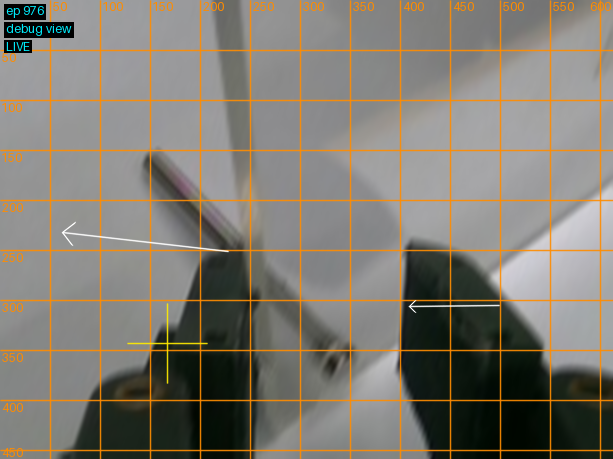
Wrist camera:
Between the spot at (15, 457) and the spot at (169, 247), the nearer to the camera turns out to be the spot at (15, 457).
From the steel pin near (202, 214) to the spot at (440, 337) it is 7.0 cm.
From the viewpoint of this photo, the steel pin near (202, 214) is 13.7 cm away.
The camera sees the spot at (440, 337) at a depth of 8.4 cm.
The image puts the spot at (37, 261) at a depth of 12.8 cm.
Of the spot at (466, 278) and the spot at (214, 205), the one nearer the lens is the spot at (466, 278).
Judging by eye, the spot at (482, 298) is 8.3 cm from the camera.
